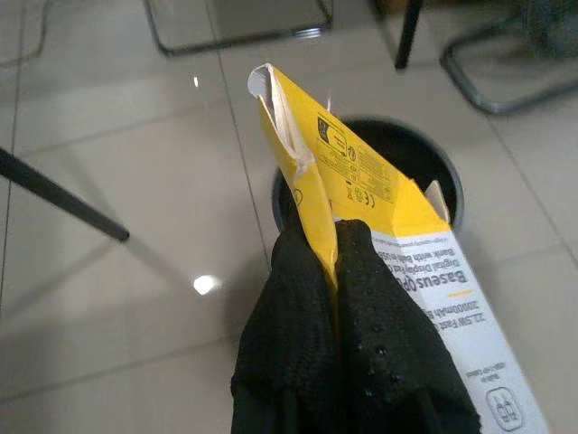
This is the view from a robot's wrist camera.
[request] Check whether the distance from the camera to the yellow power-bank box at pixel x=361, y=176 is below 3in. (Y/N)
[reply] N
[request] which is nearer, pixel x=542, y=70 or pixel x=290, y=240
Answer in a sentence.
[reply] Pixel x=290, y=240 is the nearer one.
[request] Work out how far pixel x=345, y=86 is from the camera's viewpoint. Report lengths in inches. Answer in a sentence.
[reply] That's 35.4in.
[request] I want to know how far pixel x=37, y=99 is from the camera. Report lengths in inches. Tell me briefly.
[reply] 37.5in.
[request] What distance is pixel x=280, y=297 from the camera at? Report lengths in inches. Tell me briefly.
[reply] 2.6in.
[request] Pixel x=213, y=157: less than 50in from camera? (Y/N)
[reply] Y
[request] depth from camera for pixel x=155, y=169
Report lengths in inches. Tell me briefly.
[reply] Roughly 33.7in from the viewpoint.
